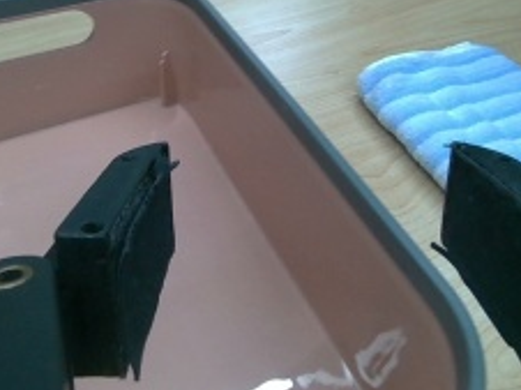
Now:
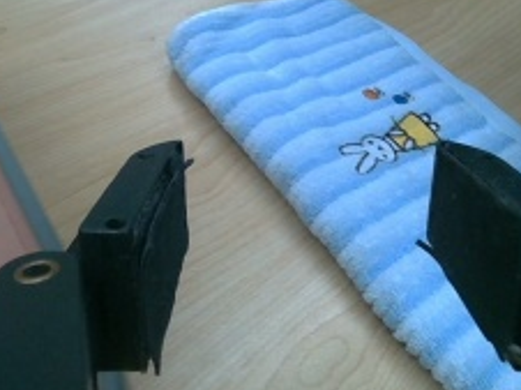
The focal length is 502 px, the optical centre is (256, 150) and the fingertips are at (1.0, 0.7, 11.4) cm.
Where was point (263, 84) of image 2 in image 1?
[449, 123]
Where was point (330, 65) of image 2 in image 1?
[502, 112]
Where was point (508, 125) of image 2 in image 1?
out of view
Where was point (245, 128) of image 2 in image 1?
[437, 158]
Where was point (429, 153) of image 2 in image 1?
out of view
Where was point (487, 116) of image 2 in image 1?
out of view
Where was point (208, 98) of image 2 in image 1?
[401, 129]
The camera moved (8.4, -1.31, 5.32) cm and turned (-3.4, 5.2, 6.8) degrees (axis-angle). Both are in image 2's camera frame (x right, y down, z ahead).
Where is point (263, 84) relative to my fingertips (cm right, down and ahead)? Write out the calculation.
In image 1: (449, 123)
Lens distortion: small
Corrected for the turn = (449, 123) rotated by (3.4, -5.2, -6.8) degrees = (393, 75)
Shift in x = 393 - 263 = 130 px
Pixels from centre = 393 - 256 = 137 px
Depth = (focal length * move right - pixels from centre * move ahead) / shift = (502 * 8.4 - 137 * 5.32) / 130 = (4216.8 - 728.84) / 130 = 3487.96 / 130 = 26.8 cm
Right of the camera = (x - centre x) * depth / focal length = (263 - 256) * 26.8 / 502 = 0.4 cm
Down from the camera = (y - centre y) * depth / focal length = (84 - 150) * 26.8 / 502 = -3.5 cm
Offset = (right, down, depth) - fingertips = (0.4, -3.5, 26.8) - (1.0, 0.7, 11.4) = (-0.6, -4.2, 15.4) cm
Is that point where the fingertips would close? no
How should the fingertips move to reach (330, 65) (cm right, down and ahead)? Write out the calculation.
In image 1: (502, 112)
Lens distortion: small
Corrected for the turn = (502, 112) rotated by (3.4, -5.2, -6.8) degrees = (442, 59)
Shift in x = 442 - 330 = 112 px
Pixels from centre = 442 - 256 = 186 px
Depth = (focal length * move right - pixels from centre * move ahead) / shift = (502 * 8.4 - 186 * 5.32) / 112 = (4216.8 - 989.52) / 112 = 3227.28 / 112 = 28.8 cm
Right of the camera = (x - centre x) * depth / focal length = (330 - 256) * 28.8 / 502 = 4.2 cm
Down from the camera = (y - centre y) * depth / focal length = (65 - 150) * 28.8 / 502 = -4.9 cm
Offset = (right, down, depth) - fingertips = (4.2, -4.9, 28.8) - (1.0, 0.7, 11.4) = (3.2, -5.6, 17.4) cm
Is that point where the fingertips would close? no
